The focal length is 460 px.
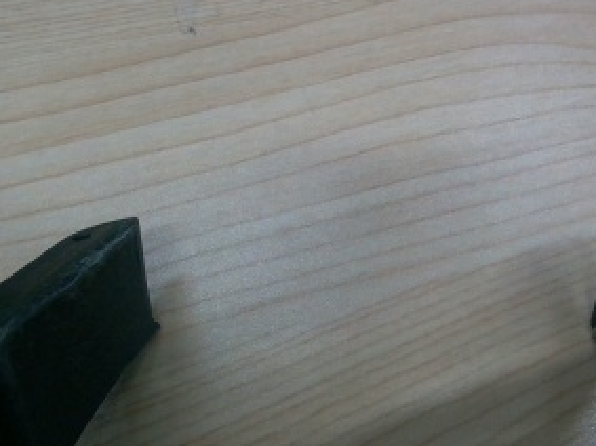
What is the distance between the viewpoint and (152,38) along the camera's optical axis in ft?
0.42

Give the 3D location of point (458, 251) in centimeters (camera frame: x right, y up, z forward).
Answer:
(3.5, -0.6, 9.9)

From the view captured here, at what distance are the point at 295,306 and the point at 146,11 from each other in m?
0.10

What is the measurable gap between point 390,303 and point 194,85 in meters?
0.08

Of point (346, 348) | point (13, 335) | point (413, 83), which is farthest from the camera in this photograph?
point (413, 83)

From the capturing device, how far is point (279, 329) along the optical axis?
9.5 centimetres

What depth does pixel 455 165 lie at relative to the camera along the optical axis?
0.11 meters

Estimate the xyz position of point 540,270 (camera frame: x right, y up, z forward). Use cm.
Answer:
(5.2, -1.0, 9.5)

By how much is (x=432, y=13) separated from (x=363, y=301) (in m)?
0.09

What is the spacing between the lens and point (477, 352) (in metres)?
0.09

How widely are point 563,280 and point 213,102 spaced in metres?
0.09

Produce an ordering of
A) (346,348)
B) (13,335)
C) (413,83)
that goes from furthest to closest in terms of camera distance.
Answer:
1. (413,83)
2. (346,348)
3. (13,335)

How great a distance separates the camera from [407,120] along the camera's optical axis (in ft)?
0.38

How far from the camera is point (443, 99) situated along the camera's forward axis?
0.12 m

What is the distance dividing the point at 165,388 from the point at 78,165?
59 mm

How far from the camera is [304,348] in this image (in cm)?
9.3

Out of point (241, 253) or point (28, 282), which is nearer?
point (28, 282)

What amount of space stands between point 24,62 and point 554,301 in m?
0.15

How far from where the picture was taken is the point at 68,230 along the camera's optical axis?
108 millimetres

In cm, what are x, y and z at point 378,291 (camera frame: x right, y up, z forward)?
(1.7, -1.5, 9.6)

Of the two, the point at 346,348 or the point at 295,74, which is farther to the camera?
the point at 295,74

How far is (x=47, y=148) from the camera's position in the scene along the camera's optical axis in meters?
0.12
